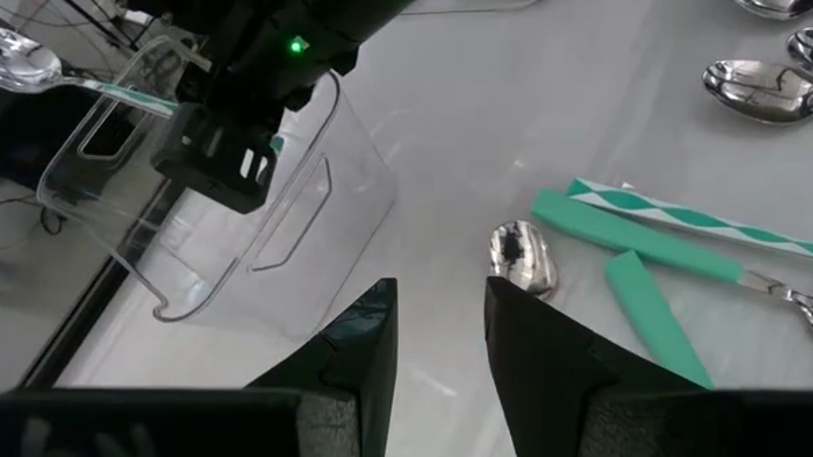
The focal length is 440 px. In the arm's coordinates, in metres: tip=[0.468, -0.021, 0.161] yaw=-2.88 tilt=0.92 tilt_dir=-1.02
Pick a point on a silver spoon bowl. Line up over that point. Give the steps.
Silver spoon bowl: at (760, 89)
Spot straight below the gripper: (518, 393)
Gap right in the image ≈ 0.156 m
Gap up in the image ≈ 0.146 m
Image right, in the arm's axes = (cos(yaw), sin(yaw)) = (cos(-2.88), sin(-2.88)) = (-0.966, -0.259)
Image up, in the arm's axes = (-sin(yaw), cos(yaw)) = (0.259, -0.966)
Move = gap right × image right + gap up × image up = 0.156 × (-0.966, -0.259) + 0.146 × (0.259, -0.966) = (-0.113, -0.181) m
New position = tip + move = (0.468, -0.021) + (-0.113, -0.181) = (0.355, -0.202) m
Length of the move = √((-0.113)² + (-0.181)²) = 0.213 m
Lined up to begin with (within 0.02 m)? 0.213 ≥ 0.02, so no
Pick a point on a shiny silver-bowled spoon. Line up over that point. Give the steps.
Shiny silver-bowled spoon: at (521, 263)
Spot straight below the gripper: (518, 393)
Gap right in the image ≈ 0.014 m
Gap up in the image ≈ 0.071 m
Image right, in the arm's axes = (cos(yaw), sin(yaw)) = (cos(-2.88), sin(-2.88)) = (-0.966, -0.259)
Image up, in the arm's axes = (-sin(yaw), cos(yaw)) = (0.259, -0.966)
Move = gap right × image right + gap up × image up = 0.014 × (-0.966, -0.259) + 0.071 × (0.259, -0.966) = (0.005, -0.072) m
New position = tip + move = (0.468, -0.021) + (0.005, -0.072) = (0.473, -0.093) m
Length of the move = √(0.005² + (-0.072)²) = 0.072 m
Lined up to begin with (within 0.02 m)? 0.072 ≥ 0.02, so no
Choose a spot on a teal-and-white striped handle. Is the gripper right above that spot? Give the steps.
Teal-and-white striped handle: at (612, 199)
Spot straight below the gripper: (518, 393)
Gap right in the image ≈ 0.070 m
Gap up in the image ≈ 0.100 m
Image right, in the arm's axes = (cos(yaw), sin(yaw)) = (cos(-2.88), sin(-2.88)) = (-0.966, -0.259)
Image up, in the arm's axes = (-sin(yaw), cos(yaw)) = (0.259, -0.966)
Move = gap right × image right + gap up × image up = 0.070 × (-0.966, -0.259) + 0.100 × (0.259, -0.966) = (-0.042, -0.115) m
New position = tip + move = (0.468, -0.021) + (-0.042, -0.115) = (0.426, -0.136) m
Length of the move = √((-0.042)² + (-0.115)²) = 0.122 m
Lined up (within 0.02 m)? 0.122 ≥ 0.02, so no
